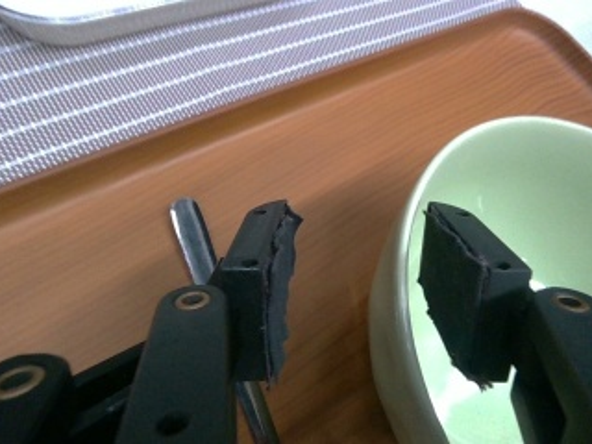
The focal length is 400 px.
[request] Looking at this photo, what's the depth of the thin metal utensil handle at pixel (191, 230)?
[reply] 14 cm
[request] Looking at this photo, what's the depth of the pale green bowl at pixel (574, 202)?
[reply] 14 cm
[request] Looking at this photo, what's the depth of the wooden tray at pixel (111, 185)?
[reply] 14 cm
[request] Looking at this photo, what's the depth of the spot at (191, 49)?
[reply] 18 cm
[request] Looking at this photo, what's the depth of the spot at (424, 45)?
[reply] 21 cm
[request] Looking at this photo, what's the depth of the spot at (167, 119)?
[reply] 16 cm
